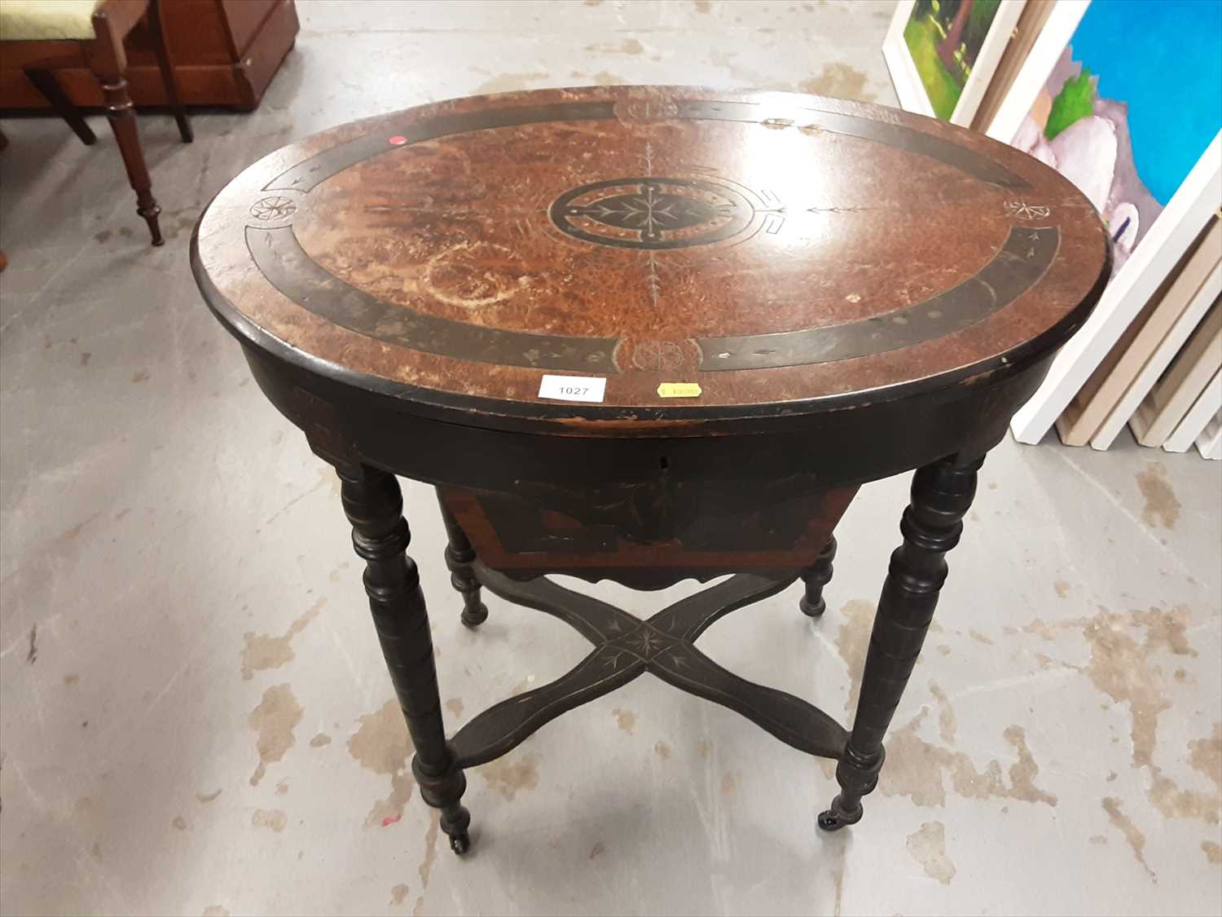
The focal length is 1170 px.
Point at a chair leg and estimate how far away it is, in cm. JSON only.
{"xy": [131, 149], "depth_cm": 204.2}
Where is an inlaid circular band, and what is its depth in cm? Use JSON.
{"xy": [643, 229], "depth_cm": 95.3}
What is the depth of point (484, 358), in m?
0.801
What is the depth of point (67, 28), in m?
1.858
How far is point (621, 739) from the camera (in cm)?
132.4
